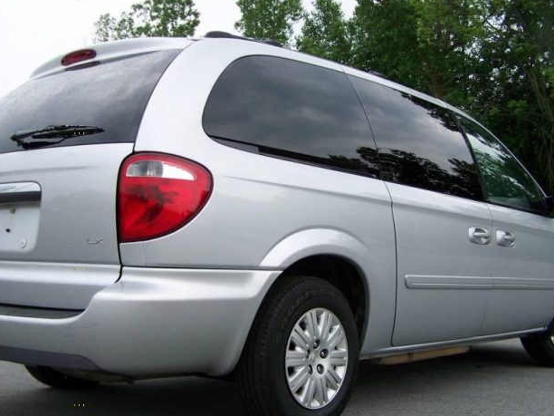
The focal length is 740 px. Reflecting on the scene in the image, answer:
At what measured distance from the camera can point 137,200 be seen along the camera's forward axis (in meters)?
2.86

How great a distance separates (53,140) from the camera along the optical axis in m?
3.17

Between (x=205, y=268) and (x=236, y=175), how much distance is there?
0.41 m

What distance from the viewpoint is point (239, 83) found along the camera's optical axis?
11.0 ft

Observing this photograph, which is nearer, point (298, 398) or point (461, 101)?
point (298, 398)

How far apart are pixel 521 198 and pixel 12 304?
3503 millimetres

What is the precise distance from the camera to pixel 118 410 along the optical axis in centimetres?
386

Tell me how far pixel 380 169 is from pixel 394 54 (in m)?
21.4

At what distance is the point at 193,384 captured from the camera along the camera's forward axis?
15.2 ft

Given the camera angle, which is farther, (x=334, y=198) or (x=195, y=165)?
(x=334, y=198)

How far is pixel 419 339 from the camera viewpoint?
161 inches

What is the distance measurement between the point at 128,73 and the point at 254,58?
2.00 ft

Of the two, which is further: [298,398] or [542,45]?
[542,45]

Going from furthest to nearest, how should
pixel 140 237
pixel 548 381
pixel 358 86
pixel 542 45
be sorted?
pixel 542 45, pixel 548 381, pixel 358 86, pixel 140 237

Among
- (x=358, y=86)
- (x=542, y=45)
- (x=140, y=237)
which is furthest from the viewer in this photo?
(x=542, y=45)

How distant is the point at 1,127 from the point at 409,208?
2.10 m

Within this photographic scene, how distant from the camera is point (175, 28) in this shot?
40.8 metres

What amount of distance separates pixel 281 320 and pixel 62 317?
920mm

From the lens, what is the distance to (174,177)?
2907 millimetres

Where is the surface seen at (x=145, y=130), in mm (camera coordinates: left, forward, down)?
(525, 2956, -310)

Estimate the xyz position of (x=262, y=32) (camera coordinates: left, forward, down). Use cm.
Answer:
(80, 3991, -937)

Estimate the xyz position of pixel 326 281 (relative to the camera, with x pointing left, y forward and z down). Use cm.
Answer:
(-23, 350, 34)

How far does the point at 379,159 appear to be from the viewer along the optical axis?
3.92 metres
